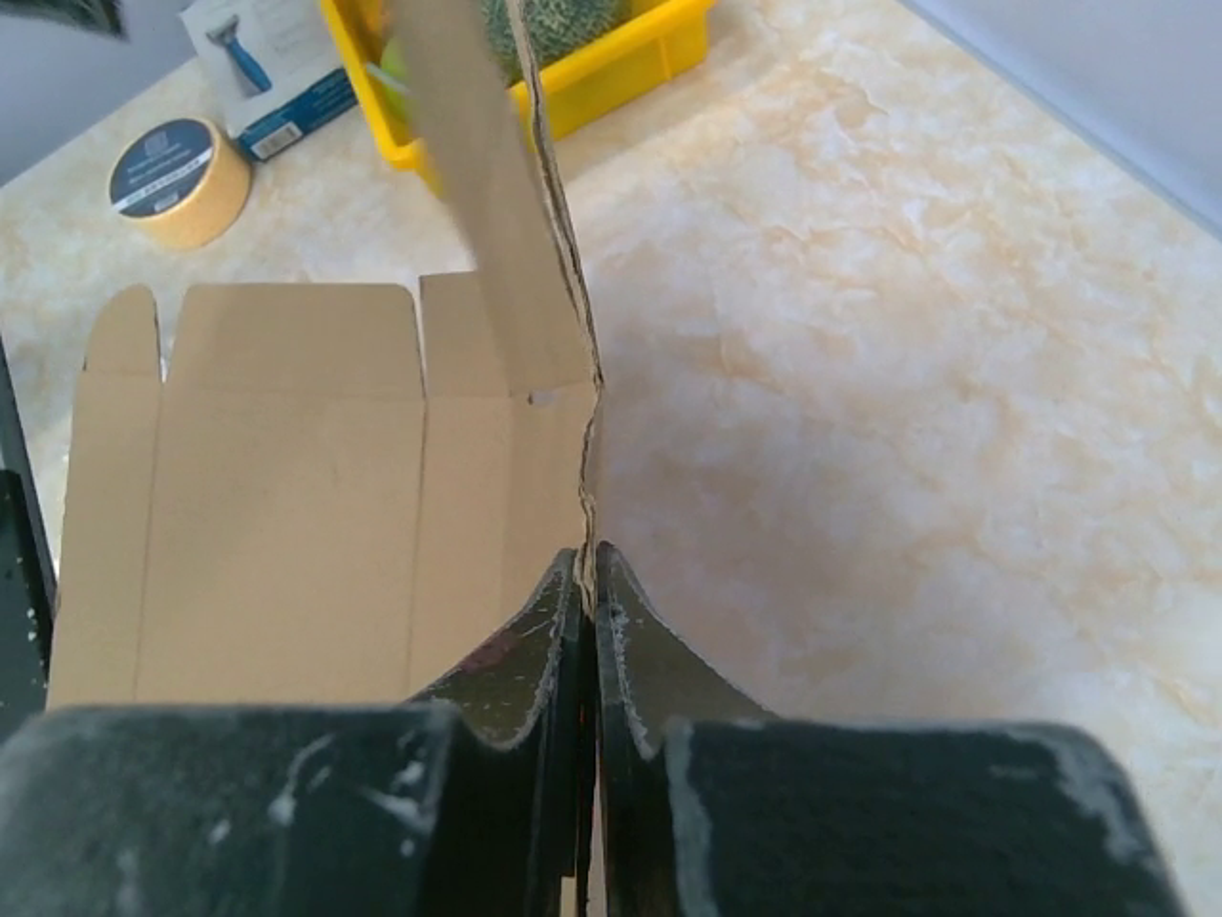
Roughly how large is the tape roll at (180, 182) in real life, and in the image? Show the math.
Actual size ≈ 9.2 cm
Edges: (138, 226), (225, 139)
Apparent size = √((225 − 138)² + (226 − 139)²) = 123 px
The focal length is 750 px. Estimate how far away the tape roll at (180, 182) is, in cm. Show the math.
Distance from the camera = focal length × actual size / apparent size = 750 × 9.2 / 123 = 56.1 cm
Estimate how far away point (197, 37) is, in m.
0.631
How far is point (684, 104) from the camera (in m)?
0.519
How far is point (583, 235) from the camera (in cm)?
50.0
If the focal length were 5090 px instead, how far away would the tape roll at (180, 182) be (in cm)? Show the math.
Distance from the camera = focal length × actual size / apparent size = 5090 × 9.2 / 123 = 380.7 cm
